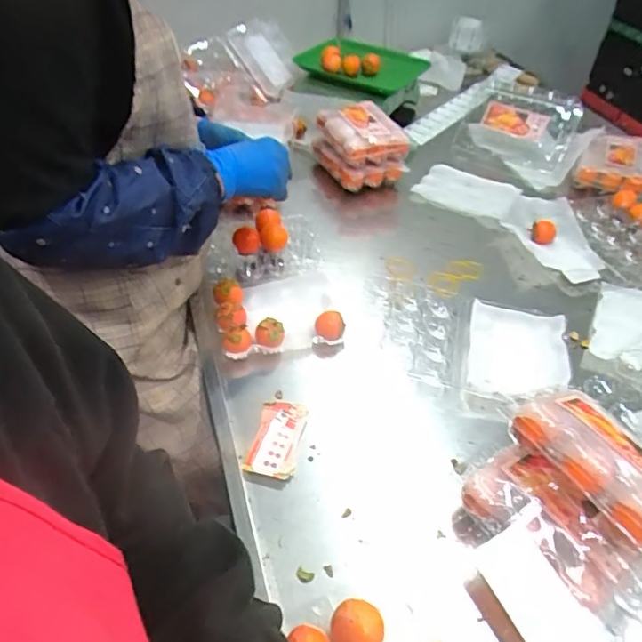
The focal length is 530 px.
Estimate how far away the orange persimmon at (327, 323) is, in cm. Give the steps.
Edges: (329, 310), (329, 341)
Actual size ≈ 4.6 cm
Apparent size = 341 - 310 = 31 px
Distance = focal length × actual size / apparent size = 530 × 4.6 / 31 = 78.6 cm
